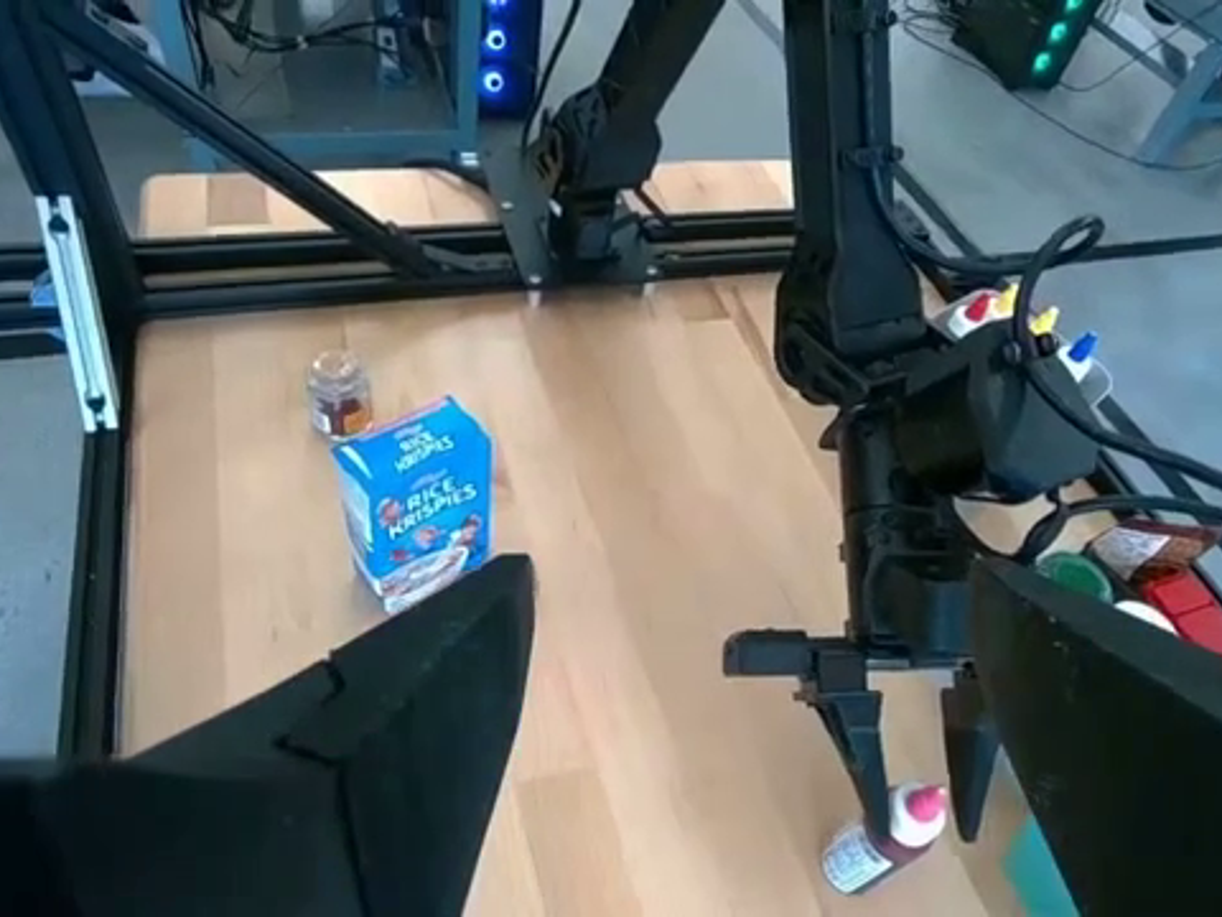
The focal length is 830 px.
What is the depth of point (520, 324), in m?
0.698
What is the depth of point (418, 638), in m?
0.079
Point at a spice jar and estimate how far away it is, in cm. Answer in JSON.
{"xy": [337, 378], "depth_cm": 55.1}
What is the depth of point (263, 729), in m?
0.062
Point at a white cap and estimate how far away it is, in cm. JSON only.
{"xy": [920, 798], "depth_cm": 39.3}
